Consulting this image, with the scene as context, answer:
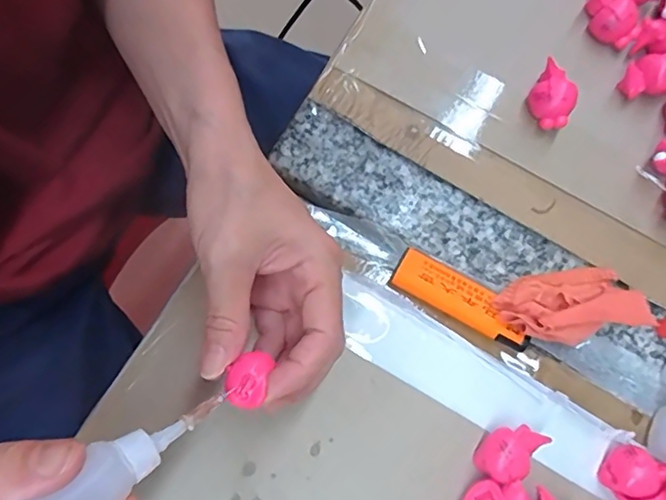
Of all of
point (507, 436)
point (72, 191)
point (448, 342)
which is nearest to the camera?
point (507, 436)

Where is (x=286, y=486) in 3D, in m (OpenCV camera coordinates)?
(-0.024, 0.121, 0.288)

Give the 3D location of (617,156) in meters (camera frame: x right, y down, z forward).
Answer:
(0.168, -0.055, 0.332)

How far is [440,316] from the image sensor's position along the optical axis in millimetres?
310

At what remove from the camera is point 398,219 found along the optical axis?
325 mm

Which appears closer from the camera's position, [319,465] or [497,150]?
[319,465]

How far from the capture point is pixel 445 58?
1.118 ft

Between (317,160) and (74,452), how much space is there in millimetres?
202

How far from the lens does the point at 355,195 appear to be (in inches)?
12.89

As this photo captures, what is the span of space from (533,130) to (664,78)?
0.08 metres

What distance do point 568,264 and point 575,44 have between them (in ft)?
0.46

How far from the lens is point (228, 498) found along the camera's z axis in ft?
0.94

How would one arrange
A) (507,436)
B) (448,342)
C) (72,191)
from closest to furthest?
(507,436)
(448,342)
(72,191)

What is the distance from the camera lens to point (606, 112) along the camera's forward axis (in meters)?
0.34

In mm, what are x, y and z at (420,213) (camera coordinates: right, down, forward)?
(51, -21, 327)

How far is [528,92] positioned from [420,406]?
19.2 centimetres

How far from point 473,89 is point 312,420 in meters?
0.21

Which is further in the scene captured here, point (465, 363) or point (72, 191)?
point (72, 191)

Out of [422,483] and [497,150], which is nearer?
[422,483]

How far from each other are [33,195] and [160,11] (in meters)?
0.15

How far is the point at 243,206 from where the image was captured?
0.830 feet

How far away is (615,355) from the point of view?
1.022ft

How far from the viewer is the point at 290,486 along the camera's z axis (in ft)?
0.95
